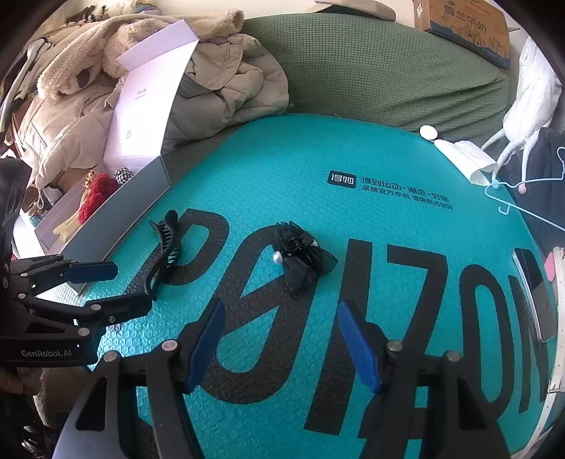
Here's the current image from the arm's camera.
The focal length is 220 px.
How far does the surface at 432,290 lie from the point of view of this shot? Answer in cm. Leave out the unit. 15.9
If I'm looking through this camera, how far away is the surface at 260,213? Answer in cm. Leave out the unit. 24.2
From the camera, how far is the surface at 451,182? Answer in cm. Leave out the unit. 27.5
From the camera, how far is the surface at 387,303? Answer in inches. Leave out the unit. 6.3
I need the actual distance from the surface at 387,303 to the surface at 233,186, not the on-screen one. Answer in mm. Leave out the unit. 232
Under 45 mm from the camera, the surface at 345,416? No
